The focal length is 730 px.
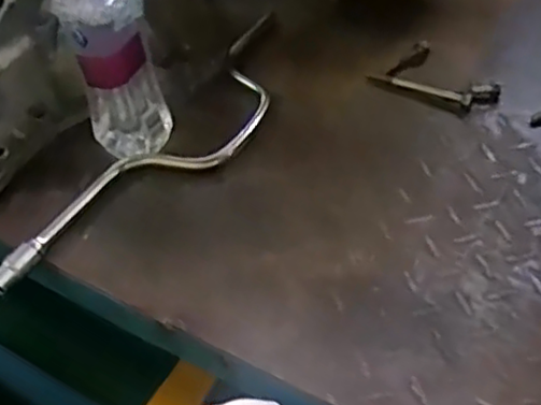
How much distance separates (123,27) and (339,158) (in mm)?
204

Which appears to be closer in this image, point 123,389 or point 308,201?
point 308,201

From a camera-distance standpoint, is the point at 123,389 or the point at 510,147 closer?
the point at 510,147

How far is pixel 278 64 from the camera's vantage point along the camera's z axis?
71.4 cm

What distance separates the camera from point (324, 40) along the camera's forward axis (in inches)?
29.01

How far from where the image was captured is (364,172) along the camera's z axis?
0.60m

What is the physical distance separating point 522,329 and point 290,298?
0.520 ft

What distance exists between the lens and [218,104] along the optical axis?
2.295ft

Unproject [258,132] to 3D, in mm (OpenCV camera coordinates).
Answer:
(-11, -62, 652)

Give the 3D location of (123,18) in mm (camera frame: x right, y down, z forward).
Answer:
(-110, -137, 549)

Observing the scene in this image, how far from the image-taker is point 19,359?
1450mm

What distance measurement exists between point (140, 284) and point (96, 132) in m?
0.17

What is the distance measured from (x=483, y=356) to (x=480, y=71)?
310mm

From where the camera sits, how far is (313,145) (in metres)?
0.63

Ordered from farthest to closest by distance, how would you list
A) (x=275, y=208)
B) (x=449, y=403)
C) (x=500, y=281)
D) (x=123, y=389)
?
1. (x=123, y=389)
2. (x=275, y=208)
3. (x=500, y=281)
4. (x=449, y=403)

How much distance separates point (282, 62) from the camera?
71.7cm

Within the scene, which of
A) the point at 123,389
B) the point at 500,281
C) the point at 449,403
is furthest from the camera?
the point at 123,389

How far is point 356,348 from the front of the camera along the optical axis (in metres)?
0.49

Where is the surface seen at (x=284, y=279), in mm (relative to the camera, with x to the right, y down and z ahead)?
(10, 56, 526)

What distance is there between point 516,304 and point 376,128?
213mm

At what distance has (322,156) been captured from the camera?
622 millimetres

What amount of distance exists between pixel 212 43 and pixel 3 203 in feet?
0.85

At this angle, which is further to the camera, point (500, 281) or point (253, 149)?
point (253, 149)
